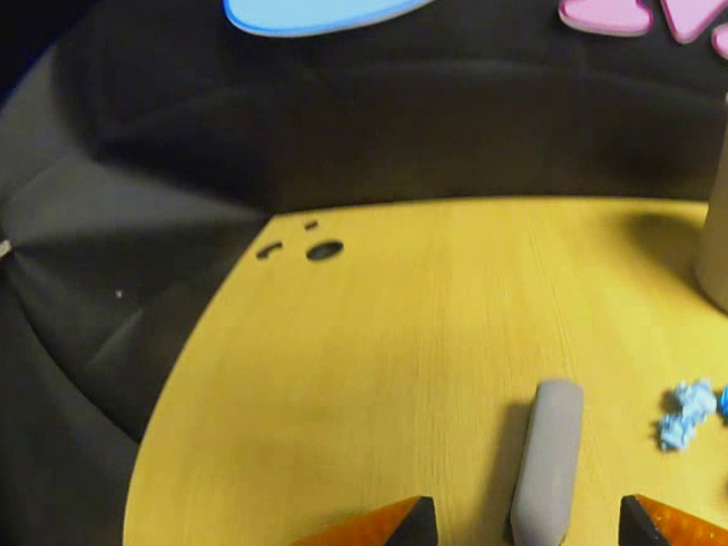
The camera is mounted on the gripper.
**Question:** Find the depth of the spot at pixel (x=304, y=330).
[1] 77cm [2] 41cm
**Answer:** 2

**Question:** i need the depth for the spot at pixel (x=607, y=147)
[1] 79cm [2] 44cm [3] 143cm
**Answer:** 2

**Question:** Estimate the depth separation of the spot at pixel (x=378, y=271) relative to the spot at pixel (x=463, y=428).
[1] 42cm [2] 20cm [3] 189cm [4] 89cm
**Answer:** 2

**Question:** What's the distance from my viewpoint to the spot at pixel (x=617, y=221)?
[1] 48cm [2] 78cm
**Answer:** 1

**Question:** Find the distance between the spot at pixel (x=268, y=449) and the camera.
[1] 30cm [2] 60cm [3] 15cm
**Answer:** 1

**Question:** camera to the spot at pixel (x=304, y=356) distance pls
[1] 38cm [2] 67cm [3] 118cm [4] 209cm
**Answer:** 1

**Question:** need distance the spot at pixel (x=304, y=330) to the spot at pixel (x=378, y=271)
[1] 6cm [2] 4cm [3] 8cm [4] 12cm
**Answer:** 4

